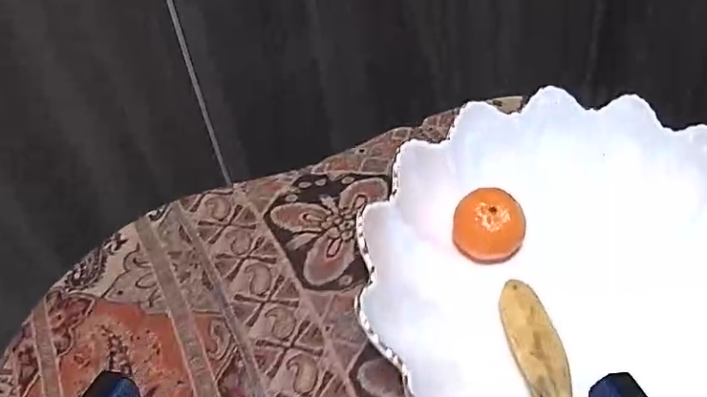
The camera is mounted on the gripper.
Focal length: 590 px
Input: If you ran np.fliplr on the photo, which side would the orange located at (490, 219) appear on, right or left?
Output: Left.
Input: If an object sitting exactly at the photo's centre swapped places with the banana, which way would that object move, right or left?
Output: Right.
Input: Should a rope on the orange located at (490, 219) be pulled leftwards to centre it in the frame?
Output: Yes.
